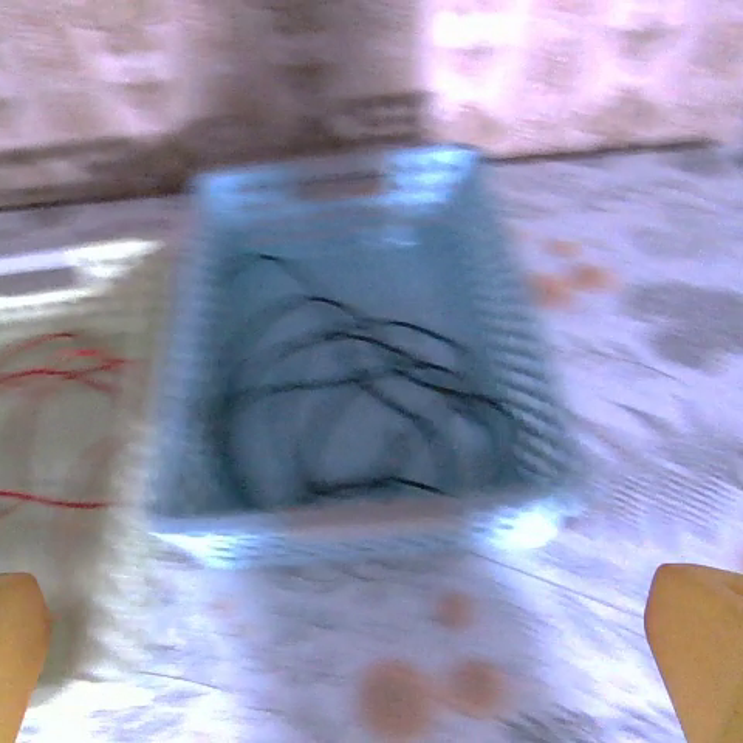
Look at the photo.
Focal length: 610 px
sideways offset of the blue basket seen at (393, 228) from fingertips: right 4.7 cm
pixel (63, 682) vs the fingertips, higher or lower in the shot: lower
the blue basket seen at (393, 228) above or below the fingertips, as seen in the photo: above
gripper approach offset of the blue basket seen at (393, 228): 42.4 cm
